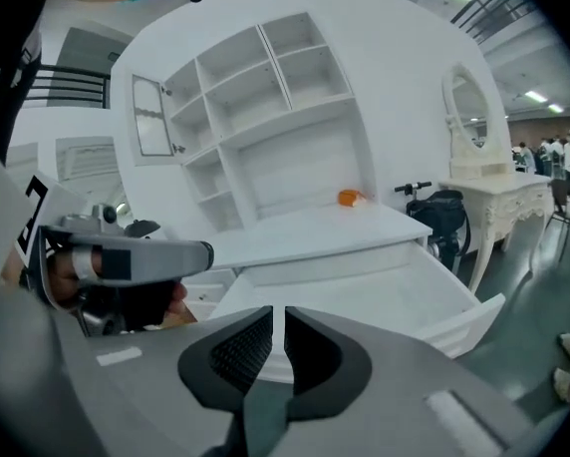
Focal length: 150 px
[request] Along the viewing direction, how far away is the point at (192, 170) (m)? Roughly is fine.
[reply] 0.81 m
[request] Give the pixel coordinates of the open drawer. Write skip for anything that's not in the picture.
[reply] (364, 288)
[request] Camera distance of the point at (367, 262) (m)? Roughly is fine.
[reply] 0.41 m
